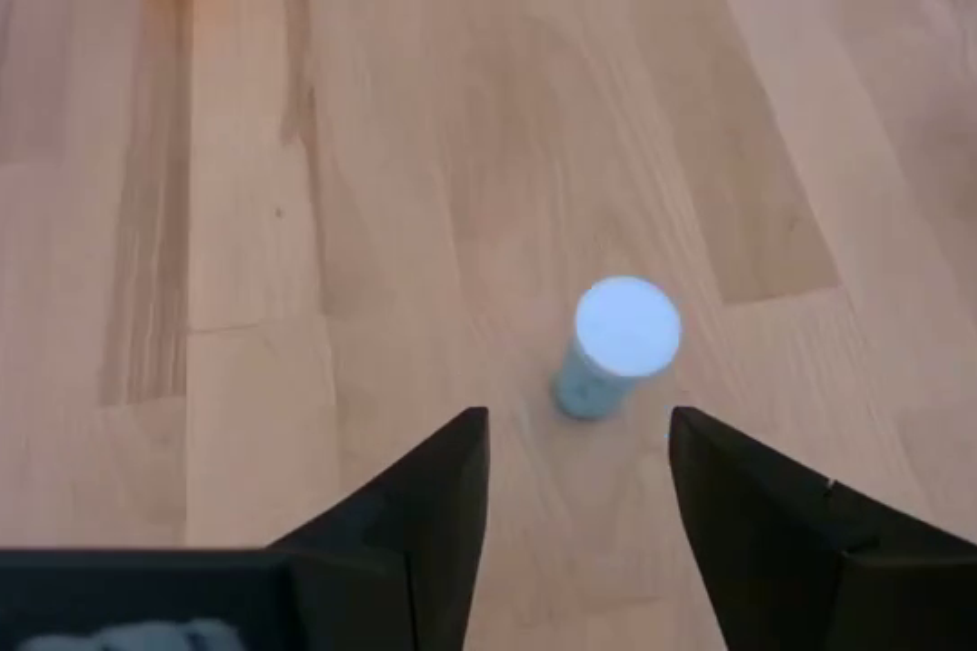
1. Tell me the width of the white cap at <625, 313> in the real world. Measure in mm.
26 mm
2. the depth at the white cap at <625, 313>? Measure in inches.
5.6 in
